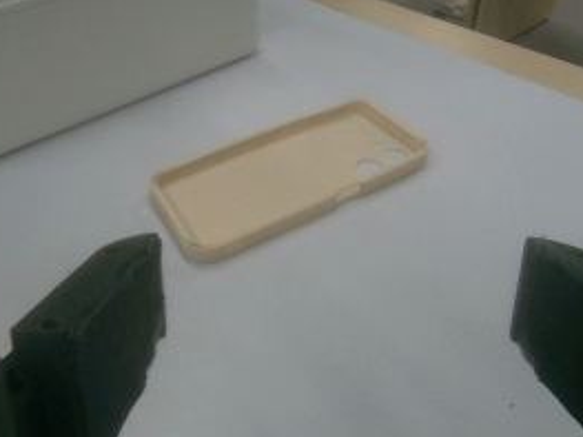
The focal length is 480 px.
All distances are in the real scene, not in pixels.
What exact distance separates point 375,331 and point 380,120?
0.171m

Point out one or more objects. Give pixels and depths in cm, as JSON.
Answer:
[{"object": "white plastic rectangular bin", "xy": [45, 38], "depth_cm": 31.3}]

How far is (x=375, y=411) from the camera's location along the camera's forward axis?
197mm

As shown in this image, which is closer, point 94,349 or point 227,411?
point 94,349

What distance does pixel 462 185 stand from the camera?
0.970 ft

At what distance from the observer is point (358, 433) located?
0.627 feet

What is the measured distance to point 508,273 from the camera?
9.61 inches

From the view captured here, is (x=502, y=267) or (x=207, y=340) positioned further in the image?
(x=502, y=267)

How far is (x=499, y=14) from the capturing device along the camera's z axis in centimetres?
182.8

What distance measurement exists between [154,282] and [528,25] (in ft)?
7.697

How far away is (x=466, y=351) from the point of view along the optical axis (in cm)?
21.4

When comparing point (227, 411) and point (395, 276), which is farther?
point (395, 276)

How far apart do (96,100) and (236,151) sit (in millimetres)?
120

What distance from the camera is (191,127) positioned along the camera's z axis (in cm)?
35.5

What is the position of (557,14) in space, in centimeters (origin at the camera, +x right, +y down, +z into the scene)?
(119.3, -91.5, 215.8)

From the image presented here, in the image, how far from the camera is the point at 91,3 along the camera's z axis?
0.320 m

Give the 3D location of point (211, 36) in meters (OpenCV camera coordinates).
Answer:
(-0.065, -0.147, 0.392)

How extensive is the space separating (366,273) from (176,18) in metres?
0.246
